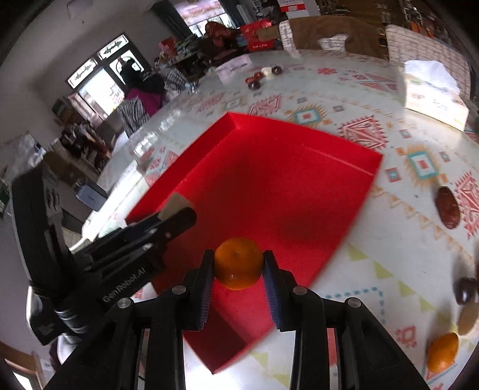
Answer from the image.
Give your best guess for how wide the orange near 238,257 is. Reply in plain English.
Answer: I'd estimate 2.9 cm.
